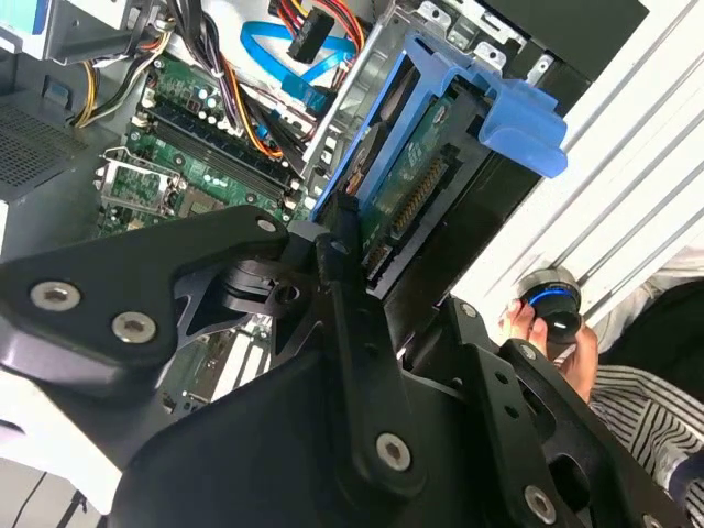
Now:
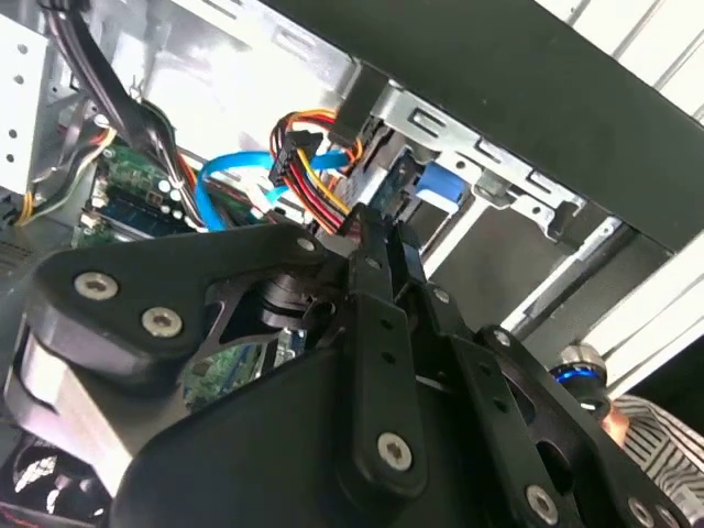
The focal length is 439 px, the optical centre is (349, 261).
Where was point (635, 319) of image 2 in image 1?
[606, 244]
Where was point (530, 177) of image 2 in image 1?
[484, 17]
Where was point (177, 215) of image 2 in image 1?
[211, 120]
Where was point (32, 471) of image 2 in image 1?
hidden
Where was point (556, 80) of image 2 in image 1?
out of view
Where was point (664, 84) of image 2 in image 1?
hidden
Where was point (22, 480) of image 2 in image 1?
hidden
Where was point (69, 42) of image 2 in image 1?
out of view
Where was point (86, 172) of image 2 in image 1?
[138, 81]
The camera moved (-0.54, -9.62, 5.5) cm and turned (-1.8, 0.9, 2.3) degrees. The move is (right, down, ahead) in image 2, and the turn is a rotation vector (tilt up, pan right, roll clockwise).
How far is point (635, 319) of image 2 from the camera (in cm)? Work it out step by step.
In image 1: (606, 244)
Lens distortion: small
With the camera's turn undone = (606, 244) rotated by (1.8, -0.9, -2.3) degrees = (596, 220)
Disparity in y = 220 − 319 = -99 px
Pixels from centre = 220 − 261 = -41 px
Depth = (focal length × move down − pixels from centre × move ahead) / disparity = (439 × (-9.62) − (-41) × 5.5) / (-99) = (-4223.18 − (-225.5)) / (-99) = -3997.68 / (-99) = 40.4 cm
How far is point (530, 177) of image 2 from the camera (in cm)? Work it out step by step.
In image 1: (484, 17)
Lens distortion: small
With the camera's turn undone = (484, 17) rotated by (1.8, -0.9, -2.3) degrees = (469, -5)
Disparity in y = -5 − 177 = -182 px
Pixels from centre = -5 − 261 = -266 px
Depth = (focal length × move down − pixels from centre × move ahead) / disparity = (439 × (-9.62) − (-266) × 5.5) / (-182) = (-4223.18 − (-1463)) / (-182) = -2760.18 / (-182) = 15.2 cm
